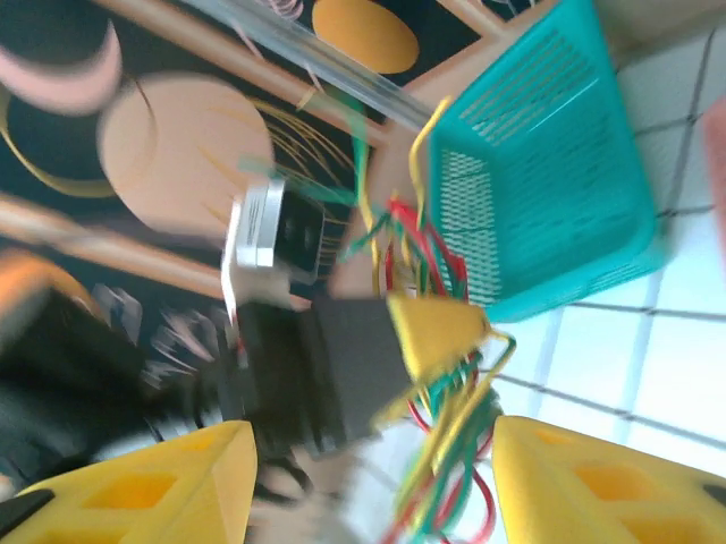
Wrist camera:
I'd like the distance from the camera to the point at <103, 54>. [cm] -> 63.6
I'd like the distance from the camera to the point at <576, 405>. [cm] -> 45.5
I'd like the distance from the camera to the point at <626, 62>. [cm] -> 53.3
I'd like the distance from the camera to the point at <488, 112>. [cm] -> 63.8
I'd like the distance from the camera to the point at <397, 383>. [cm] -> 16.9
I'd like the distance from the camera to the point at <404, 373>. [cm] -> 16.8
